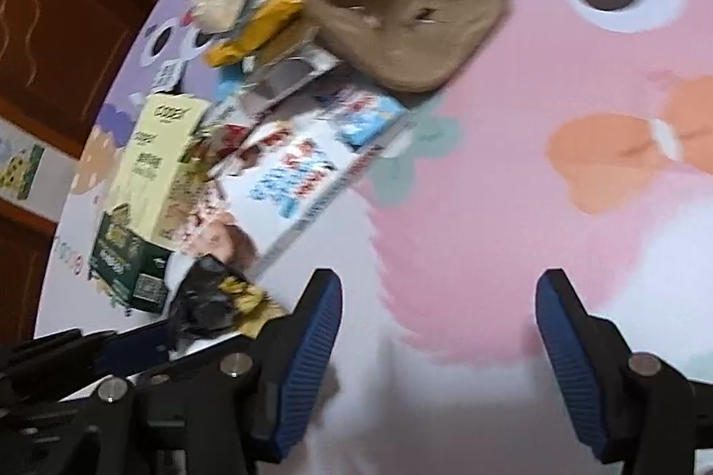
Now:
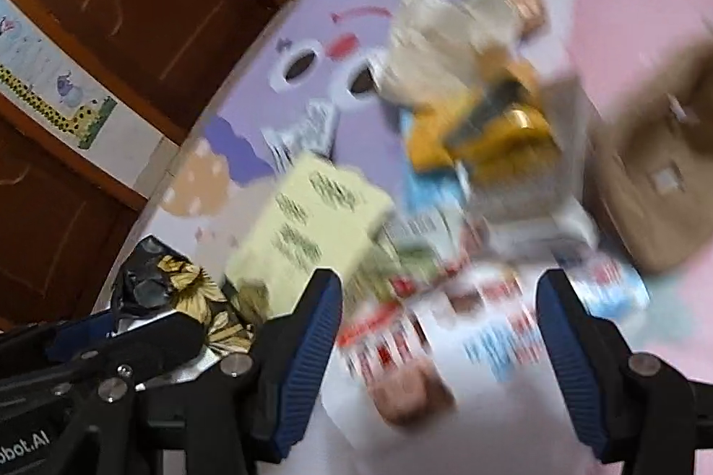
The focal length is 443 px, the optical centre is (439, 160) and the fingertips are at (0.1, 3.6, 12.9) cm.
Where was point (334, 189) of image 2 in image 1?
[171, 111]
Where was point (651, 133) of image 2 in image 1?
out of view
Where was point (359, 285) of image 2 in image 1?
[187, 175]
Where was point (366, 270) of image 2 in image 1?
[186, 157]
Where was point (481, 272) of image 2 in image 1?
[262, 131]
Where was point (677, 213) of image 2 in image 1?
[429, 44]
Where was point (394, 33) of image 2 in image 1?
out of view
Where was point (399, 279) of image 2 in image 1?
[202, 152]
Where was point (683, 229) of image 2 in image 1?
[434, 55]
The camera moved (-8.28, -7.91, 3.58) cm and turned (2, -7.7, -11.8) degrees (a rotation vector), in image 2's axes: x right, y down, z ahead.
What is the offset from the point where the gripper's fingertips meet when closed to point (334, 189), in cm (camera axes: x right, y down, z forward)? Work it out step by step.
Same point in image 1: (171, 111)
Lens distortion: too large to triangulate
Estimated depth ≈ 27.2 cm
Right of the camera = (x − centre x) × depth / focal length = (334 − 439) × 27.2 / 443 = -6.4 cm
Down from the camera = (y − centre y) × depth / focal length = (189 − 160) × 27.2 / 443 = 1.8 cm
From the fingertips = (right, down, depth) − fingertips = (-6.4, 1.8, 27.2) − (0.1, 3.6, 12.9) = (-6.5, -1.8, 14.3) cm
If I closed now, would that point be between the fingertips? no
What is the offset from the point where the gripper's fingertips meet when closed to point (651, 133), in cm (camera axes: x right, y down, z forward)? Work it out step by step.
Same point in image 1: out of view, so can't triangulate
Estimated depth ≈ 21.0 cm
Right of the camera ≈ 11.0 cm
Down from the camera ≈ -1.4 cm
From the fingertips = (right, down, depth) − fingertips = (11.0, -1.4, 21.0) − (0.1, 3.6, 12.9) = (10.9, -5.0, 8.1) cm
If I closed now, would that point be between the fingertips? no
